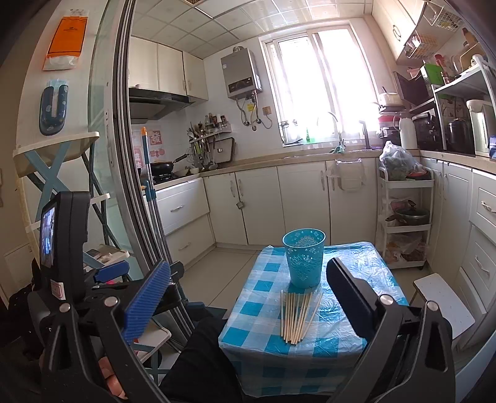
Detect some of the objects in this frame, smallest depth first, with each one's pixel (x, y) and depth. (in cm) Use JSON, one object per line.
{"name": "blue plastic cup", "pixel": [304, 248], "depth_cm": 48.7}
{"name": "gray plastic bag", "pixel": [399, 163], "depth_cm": 78.1}
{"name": "black range hood", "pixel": [145, 105], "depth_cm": 133.8}
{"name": "black frying pan", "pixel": [158, 168], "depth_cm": 157.0}
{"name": "gray water heater", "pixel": [241, 77], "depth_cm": 161.5}

